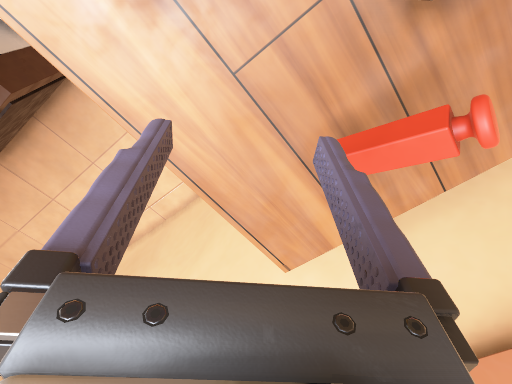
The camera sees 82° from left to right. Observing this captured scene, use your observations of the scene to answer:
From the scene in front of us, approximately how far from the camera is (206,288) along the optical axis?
0.061 m

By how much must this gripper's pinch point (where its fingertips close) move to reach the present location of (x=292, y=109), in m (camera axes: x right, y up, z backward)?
(0.044, 0.059, -0.143)

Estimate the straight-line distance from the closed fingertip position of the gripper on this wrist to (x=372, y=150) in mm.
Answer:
118

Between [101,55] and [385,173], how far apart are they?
0.331 m

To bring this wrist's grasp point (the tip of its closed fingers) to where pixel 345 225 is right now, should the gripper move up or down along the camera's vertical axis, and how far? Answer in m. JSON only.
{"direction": "down", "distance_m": 0.042}

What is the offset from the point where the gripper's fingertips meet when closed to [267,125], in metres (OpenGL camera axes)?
(0.018, 0.044, -0.153)

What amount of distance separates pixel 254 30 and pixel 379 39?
0.116 meters

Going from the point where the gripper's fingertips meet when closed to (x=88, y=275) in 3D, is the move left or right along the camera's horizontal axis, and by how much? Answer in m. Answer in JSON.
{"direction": "left", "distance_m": 0.029}

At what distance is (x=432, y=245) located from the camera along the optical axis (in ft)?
1.637

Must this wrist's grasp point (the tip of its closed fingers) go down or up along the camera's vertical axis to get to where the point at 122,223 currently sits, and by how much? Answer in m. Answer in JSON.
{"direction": "down", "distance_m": 0.038}

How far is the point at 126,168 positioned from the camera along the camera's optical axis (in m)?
0.112

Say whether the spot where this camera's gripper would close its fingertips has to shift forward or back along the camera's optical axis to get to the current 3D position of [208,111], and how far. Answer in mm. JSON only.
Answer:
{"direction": "forward", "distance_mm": 142}

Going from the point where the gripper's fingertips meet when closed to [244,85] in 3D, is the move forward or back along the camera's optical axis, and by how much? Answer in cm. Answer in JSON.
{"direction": "forward", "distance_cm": 12.8}

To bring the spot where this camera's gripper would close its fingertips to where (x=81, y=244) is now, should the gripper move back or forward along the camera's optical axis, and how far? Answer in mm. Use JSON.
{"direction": "back", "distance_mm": 86}

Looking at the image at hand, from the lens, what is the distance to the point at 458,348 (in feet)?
0.227

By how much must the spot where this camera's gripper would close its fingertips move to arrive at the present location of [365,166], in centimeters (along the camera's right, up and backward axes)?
(9.8, -0.7, -8.1)

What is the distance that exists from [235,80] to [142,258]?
1164mm

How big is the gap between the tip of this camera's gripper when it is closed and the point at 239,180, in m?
0.194

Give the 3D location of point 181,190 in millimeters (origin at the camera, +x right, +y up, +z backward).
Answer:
(-332, 7, -1309)

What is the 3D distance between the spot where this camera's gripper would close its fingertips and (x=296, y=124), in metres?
0.167
